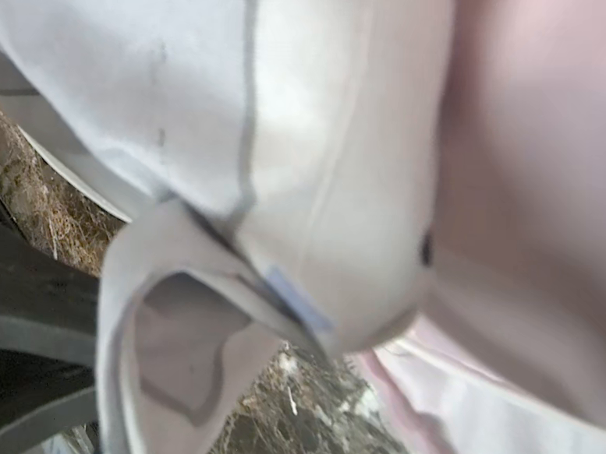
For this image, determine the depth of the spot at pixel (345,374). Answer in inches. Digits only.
8.1
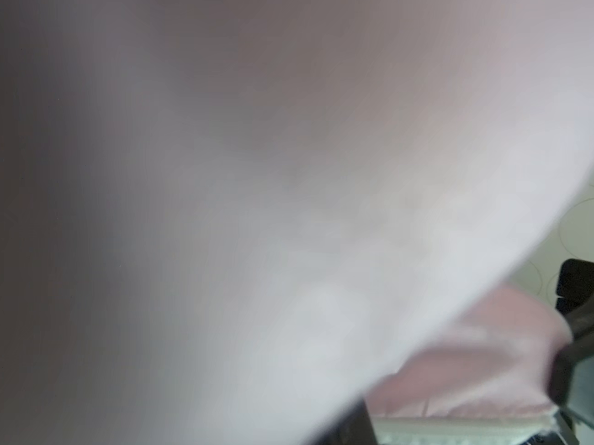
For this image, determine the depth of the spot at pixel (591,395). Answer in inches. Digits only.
3.2
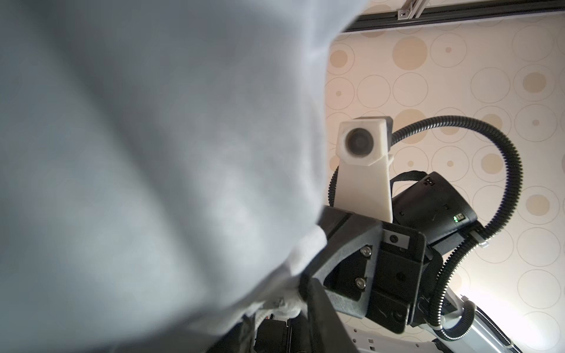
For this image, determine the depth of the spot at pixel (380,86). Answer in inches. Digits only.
25.9
